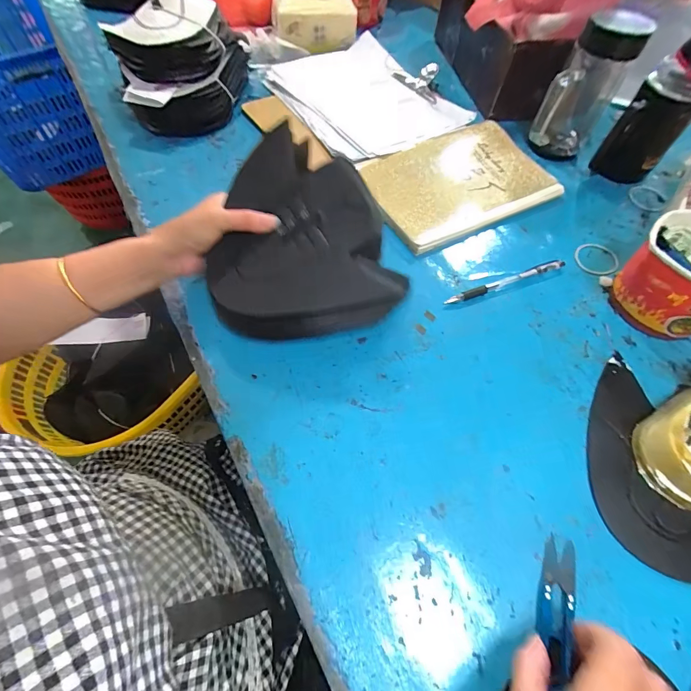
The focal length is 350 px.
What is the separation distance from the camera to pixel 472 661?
0.810ft

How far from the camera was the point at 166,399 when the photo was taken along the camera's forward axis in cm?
83.2

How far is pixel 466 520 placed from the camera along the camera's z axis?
291 mm

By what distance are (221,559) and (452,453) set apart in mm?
239

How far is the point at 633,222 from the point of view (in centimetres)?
46.9

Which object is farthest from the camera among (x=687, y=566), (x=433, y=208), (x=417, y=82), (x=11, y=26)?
(x=11, y=26)

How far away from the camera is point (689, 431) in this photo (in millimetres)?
282

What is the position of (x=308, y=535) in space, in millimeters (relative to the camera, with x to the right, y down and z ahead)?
(-30, 154, 283)

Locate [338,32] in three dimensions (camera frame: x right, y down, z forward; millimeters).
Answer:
(-12, -587, 654)

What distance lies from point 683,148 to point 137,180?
85.0 centimetres

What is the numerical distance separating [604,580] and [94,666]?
33.4 centimetres

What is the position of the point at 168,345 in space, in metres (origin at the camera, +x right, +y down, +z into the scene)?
(-0.454, -0.001, 0.895)

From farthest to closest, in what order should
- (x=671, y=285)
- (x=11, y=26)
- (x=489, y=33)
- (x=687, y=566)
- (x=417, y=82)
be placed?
(x=11, y=26) → (x=417, y=82) → (x=489, y=33) → (x=671, y=285) → (x=687, y=566)

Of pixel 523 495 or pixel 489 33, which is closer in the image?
pixel 523 495

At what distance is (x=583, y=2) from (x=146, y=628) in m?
0.85

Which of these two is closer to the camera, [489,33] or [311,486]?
[311,486]

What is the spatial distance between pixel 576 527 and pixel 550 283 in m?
0.26

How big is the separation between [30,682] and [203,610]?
14.9 centimetres

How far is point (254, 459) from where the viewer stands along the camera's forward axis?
311 mm

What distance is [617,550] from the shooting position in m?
0.28

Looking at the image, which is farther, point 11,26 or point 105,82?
point 11,26

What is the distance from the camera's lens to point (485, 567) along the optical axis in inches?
10.80

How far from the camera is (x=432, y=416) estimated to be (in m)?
0.33
